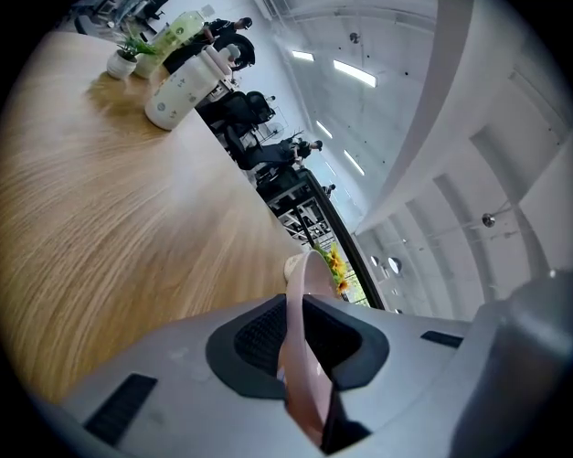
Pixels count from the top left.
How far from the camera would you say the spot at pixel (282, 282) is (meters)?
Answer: 0.34 meters.
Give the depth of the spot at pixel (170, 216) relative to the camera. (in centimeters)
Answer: 15 centimeters.
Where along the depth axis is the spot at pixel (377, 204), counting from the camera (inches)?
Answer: Roughly 105 inches.
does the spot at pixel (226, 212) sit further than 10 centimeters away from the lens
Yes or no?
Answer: yes
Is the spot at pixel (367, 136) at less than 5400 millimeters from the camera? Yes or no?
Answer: yes
